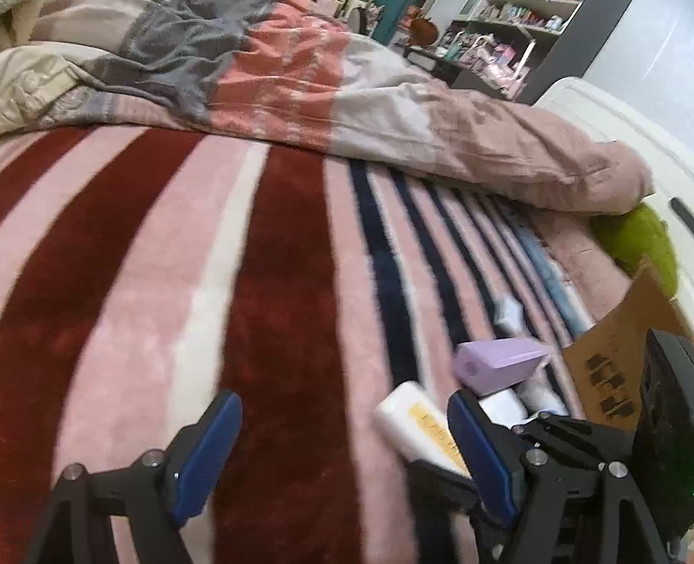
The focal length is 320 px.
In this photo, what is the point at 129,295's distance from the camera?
0.152 meters

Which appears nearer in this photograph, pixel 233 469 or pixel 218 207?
pixel 233 469

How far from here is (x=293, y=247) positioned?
9.45 inches

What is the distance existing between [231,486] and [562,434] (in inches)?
7.64

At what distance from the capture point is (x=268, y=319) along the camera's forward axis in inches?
7.30

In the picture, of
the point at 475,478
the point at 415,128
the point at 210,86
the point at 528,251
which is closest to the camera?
the point at 475,478

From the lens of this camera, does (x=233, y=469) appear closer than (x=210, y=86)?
Yes

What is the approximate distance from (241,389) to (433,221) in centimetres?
32.9

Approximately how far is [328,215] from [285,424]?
200mm

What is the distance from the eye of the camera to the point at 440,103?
425 millimetres

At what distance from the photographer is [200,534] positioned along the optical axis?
0.091 meters

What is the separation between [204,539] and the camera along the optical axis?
0.090 m

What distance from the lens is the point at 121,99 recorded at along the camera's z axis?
0.813ft

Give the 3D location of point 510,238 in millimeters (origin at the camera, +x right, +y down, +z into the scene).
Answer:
(296, -83, 512)

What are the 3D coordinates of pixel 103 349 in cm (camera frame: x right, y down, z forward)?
(-12.7, 3.2, 12.4)

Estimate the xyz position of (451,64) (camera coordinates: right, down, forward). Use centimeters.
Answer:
(51.2, -108.9, 122.3)

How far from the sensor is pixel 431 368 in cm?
22.0

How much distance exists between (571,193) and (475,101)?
0.293m

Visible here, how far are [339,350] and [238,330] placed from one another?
0.063 metres

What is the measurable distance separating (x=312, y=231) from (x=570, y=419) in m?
0.249

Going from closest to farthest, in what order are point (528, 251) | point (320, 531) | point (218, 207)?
1. point (320, 531)
2. point (218, 207)
3. point (528, 251)

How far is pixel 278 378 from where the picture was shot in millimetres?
161

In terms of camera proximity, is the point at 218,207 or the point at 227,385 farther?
the point at 218,207
